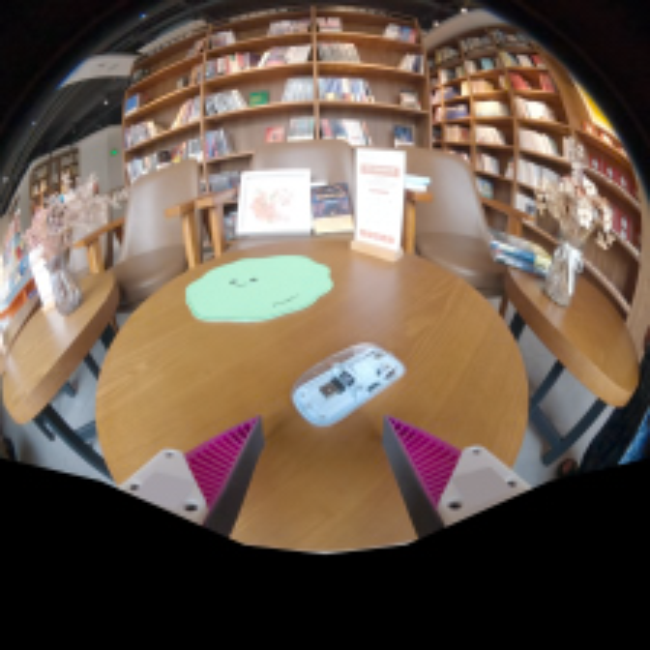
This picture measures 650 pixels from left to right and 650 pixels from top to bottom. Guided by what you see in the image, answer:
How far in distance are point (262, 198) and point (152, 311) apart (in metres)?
0.753

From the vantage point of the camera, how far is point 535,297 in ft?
1.265

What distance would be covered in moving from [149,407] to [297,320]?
21.4 centimetres

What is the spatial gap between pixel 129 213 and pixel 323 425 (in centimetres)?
138.1

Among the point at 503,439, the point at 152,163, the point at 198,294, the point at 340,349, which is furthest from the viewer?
the point at 152,163

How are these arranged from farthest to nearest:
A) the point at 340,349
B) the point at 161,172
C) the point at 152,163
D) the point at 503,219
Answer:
the point at 503,219, the point at 152,163, the point at 161,172, the point at 340,349

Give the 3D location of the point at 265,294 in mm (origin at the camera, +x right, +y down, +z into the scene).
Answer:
(-91, -45, 381)

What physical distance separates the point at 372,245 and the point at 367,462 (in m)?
0.425

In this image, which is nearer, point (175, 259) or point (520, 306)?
point (520, 306)

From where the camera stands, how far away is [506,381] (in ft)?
0.761

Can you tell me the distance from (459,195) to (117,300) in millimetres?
1395

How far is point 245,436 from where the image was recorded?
126 mm

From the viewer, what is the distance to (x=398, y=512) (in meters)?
0.143

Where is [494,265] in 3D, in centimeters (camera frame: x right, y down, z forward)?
(60.5, -20.9, 74.2)

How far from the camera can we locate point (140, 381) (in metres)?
0.238

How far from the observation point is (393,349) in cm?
28.3

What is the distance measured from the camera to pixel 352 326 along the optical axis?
1.044ft

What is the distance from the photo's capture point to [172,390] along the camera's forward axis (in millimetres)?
233

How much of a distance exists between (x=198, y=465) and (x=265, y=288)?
0.328 metres

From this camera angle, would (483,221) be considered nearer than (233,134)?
Yes

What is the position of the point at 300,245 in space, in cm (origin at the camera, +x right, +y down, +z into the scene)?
(-5.6, -17.7, 54.9)

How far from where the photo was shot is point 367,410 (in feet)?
0.726
